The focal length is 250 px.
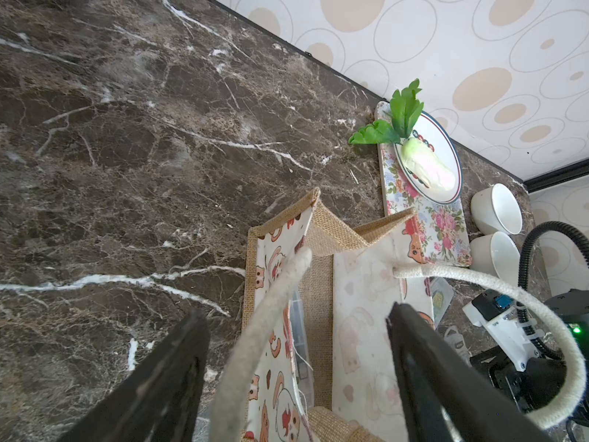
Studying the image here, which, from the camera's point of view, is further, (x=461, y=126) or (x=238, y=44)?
(x=461, y=126)

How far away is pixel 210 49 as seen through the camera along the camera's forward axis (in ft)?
1.196

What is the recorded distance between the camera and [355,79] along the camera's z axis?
1.694 feet

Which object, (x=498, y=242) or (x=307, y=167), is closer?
(x=307, y=167)

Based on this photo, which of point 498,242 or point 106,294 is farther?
point 498,242

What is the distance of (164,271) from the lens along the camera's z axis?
27.0 cm

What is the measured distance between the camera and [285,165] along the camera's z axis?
1.203 feet

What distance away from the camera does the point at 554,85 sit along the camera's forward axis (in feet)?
1.557

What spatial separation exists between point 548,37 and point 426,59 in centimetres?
19.4

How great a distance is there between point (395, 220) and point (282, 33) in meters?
0.401

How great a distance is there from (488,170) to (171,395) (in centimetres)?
79.5

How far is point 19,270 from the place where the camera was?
226 mm

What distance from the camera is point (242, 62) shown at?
383 mm

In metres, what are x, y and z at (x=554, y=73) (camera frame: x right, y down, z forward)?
(0.509, -0.271, 0.456)

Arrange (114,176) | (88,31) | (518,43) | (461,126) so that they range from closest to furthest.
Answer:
(114,176) < (88,31) < (518,43) < (461,126)

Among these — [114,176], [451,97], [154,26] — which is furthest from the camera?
[451,97]

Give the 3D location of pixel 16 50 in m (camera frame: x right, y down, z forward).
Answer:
(-0.284, -0.164, 0.267)

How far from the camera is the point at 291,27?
44.1 centimetres

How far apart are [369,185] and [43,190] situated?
0.414 meters

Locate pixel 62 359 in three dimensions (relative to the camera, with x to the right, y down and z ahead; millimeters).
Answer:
(-198, 111, 222)

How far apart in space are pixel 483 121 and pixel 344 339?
601mm

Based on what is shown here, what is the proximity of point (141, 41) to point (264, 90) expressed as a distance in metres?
0.162

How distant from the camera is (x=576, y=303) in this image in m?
0.252
